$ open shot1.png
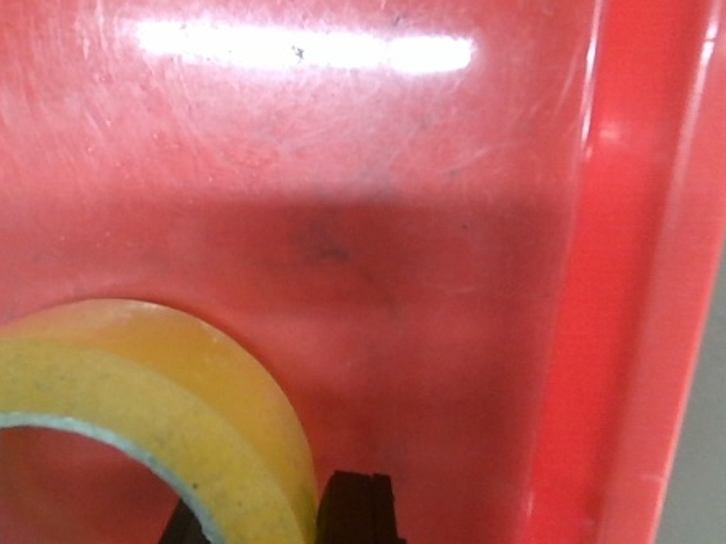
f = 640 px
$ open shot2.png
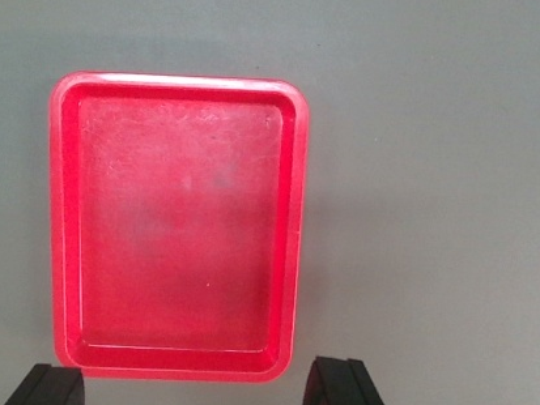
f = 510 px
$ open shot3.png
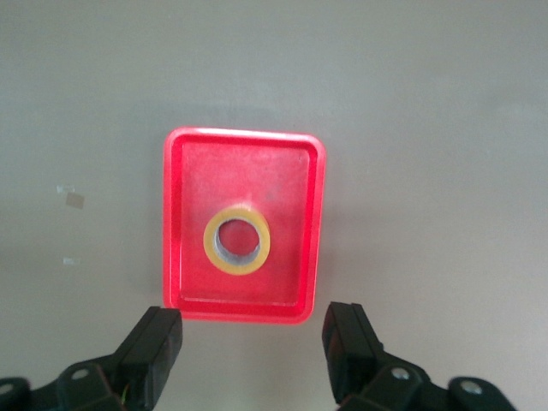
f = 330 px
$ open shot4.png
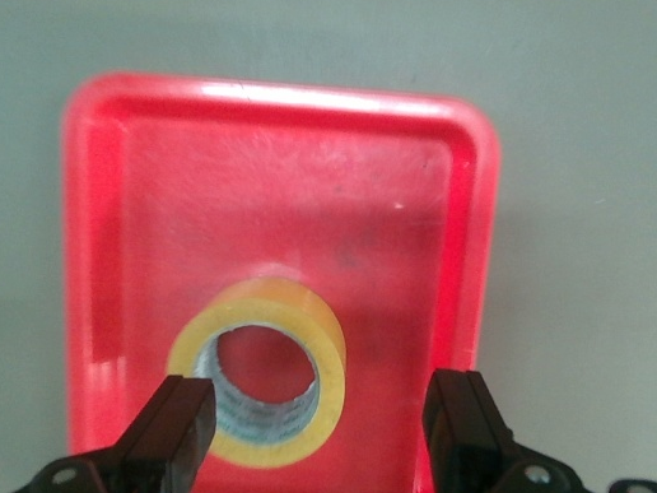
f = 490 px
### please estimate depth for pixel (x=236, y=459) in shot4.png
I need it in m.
0.32 metres.

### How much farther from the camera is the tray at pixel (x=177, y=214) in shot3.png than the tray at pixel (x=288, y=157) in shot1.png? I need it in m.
0.41 metres.

